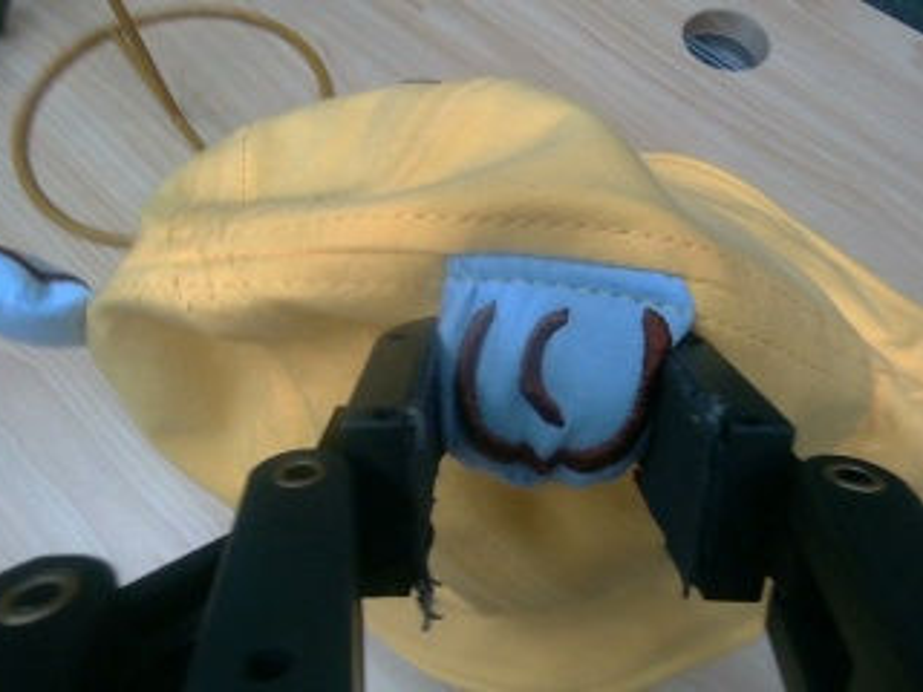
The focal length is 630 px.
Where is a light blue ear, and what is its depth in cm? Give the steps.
Location: (558, 370)
Endpoints: (542, 483), (573, 263)
Size in the image = √((573 − 542)² + (483 − 263)²) = 222 px
Physical size ≈ 3.3 cm
Distance from the camera = focal length × physical size ÷ size in the image = 630 × 3.3 ÷ 222 = 9.4 cm
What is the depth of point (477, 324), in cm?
9.2
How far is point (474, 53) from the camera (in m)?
0.34
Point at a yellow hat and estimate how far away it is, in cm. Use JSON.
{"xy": [471, 217], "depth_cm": 9.8}
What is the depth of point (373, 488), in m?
0.07
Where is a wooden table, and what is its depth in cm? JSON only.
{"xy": [904, 185], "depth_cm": 31.7}
